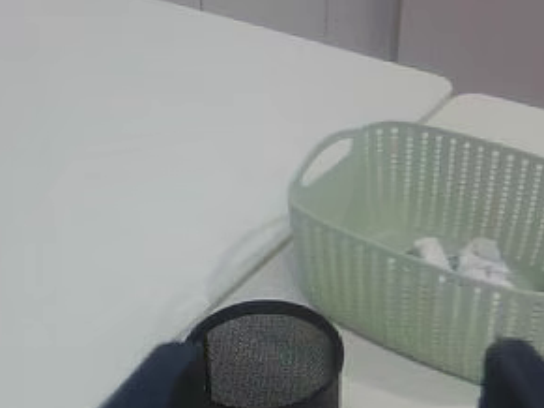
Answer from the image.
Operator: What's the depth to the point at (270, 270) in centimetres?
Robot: 69.9
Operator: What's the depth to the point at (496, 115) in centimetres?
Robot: 89.8
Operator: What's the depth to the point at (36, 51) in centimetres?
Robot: 103.5
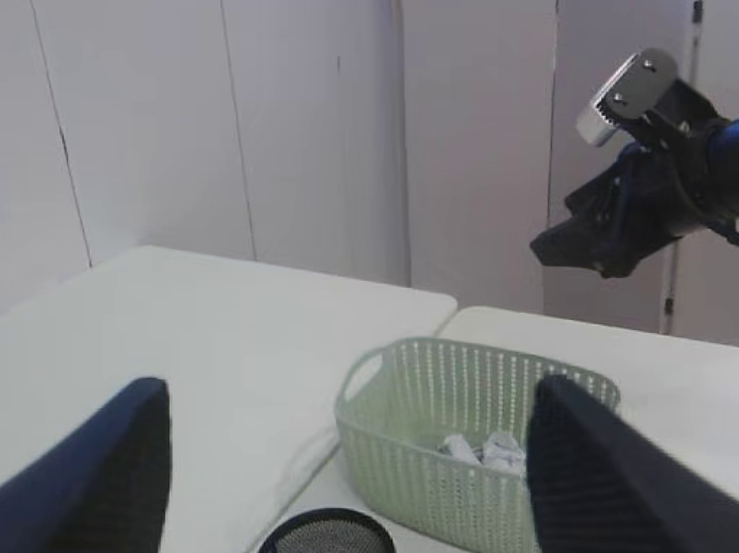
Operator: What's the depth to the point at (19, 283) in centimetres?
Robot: 103.2
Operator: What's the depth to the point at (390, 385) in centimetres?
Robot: 66.8
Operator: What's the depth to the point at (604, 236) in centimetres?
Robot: 53.9
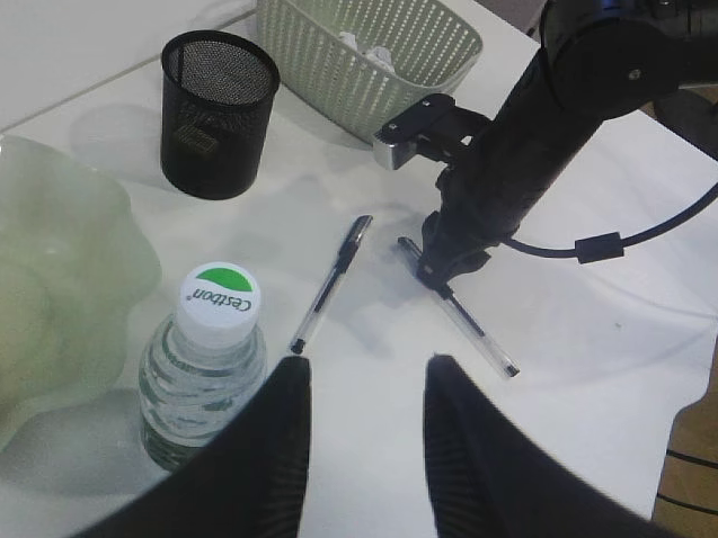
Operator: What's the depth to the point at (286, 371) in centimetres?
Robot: 10.8
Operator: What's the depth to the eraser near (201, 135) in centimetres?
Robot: 40.4
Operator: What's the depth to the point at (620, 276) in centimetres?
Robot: 57.0
